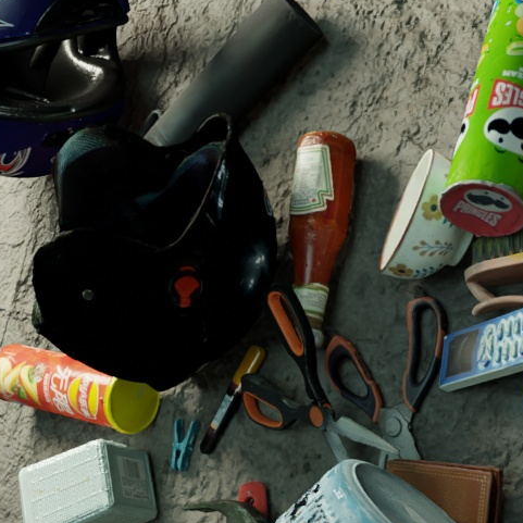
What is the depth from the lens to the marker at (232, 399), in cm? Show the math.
Edge pixels: (261, 346), (201, 453)
True span parallel to the image plane ≈ 12.2 cm
Span in the image = √((261 - 201)² + (453 - 346)²) = 123 px
Focal length ≈ 1000 px
Distance from the camera = focal length × true span / span in the image = 1000 × 12.2 / 123 = 99.2 cm
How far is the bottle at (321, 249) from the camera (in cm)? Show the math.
Edge pixels: (349, 138), (318, 345)
True span parallel to the image plane ≈ 20.0 cm
Span in the image = √((349 - 318)² + (345 - 138)²) = 209 px
Distance from the camera = focal length × true span / span in the image = 1000 × 20.0 / 209 = 95.7 cm
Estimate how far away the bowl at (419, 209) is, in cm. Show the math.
Edge pixels: (440, 153), (396, 278)
True span parallel to the image plane ≈ 11.5 cm
Span in the image = √((440 - 396)² + (278 - 153)²) = 133 px
Distance from the camera = focal length × true span / span in the image = 1000 × 11.5 / 133 = 86.5 cm
